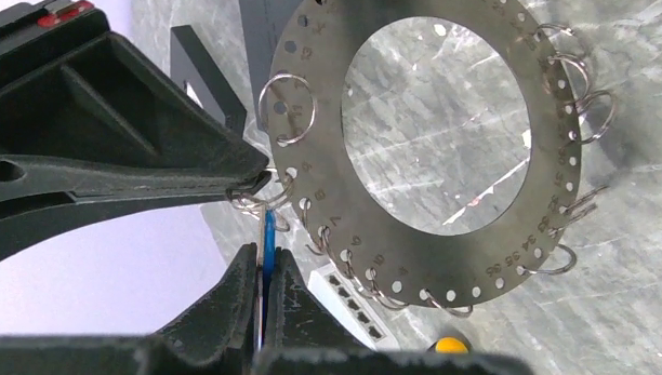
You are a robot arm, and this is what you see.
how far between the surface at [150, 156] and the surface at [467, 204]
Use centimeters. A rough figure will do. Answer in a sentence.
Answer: I'd say 19 cm.
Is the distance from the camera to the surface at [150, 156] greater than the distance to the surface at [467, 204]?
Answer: No.
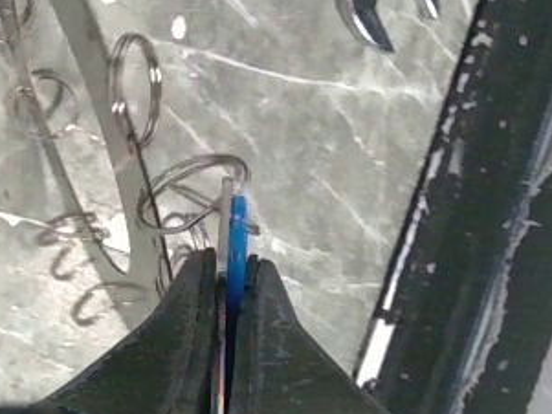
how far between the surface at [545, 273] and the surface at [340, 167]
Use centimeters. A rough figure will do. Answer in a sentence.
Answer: I'd say 14 cm.
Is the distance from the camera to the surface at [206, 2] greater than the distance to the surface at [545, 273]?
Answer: No.
